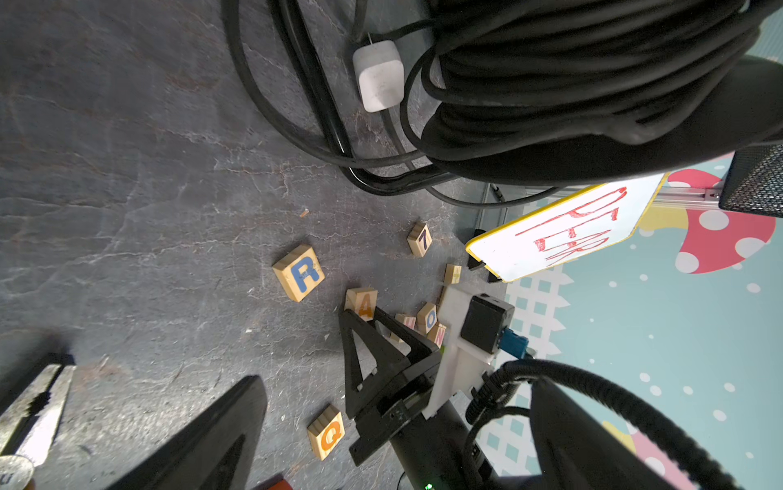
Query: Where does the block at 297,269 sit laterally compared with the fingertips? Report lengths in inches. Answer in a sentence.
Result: Seen from the wrist camera, the block at 297,269 is offset from the fingertips by 2.8 inches to the left.
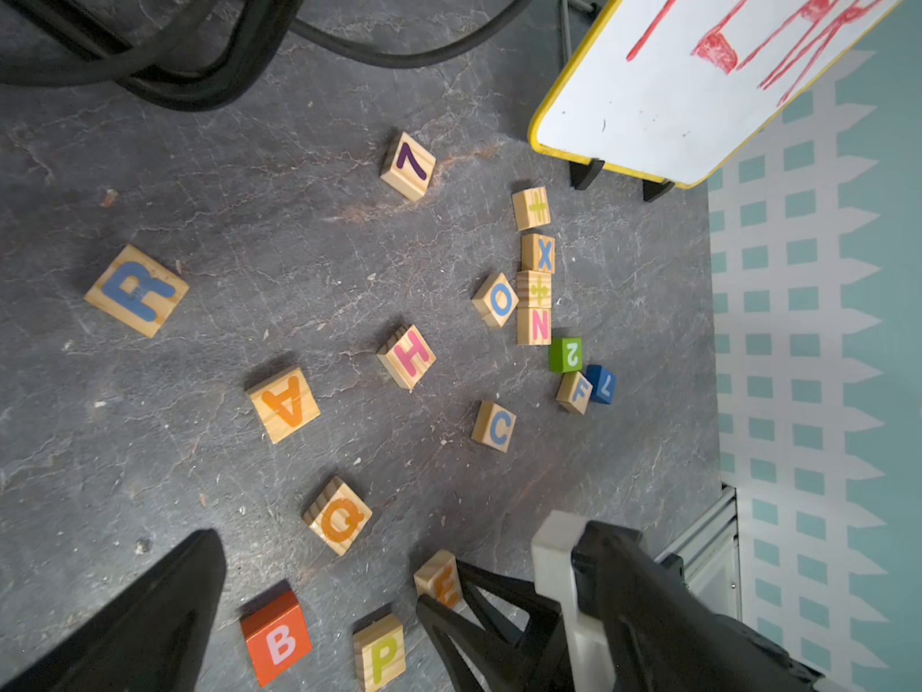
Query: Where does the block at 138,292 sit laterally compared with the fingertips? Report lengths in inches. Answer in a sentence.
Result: Seen from the wrist camera, the block at 138,292 is offset from the fingertips by 4.8 inches to the left.
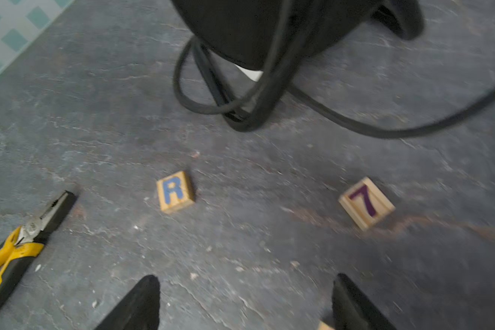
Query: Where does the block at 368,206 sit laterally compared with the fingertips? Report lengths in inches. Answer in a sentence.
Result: Seen from the wrist camera, the block at 368,206 is offset from the fingertips by 4.0 inches to the right.
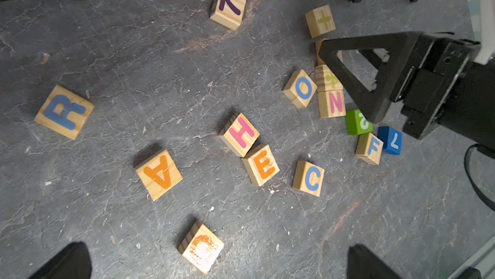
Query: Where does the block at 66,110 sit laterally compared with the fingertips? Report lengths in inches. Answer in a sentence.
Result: Seen from the wrist camera, the block at 66,110 is offset from the fingertips by 4.4 inches to the left.
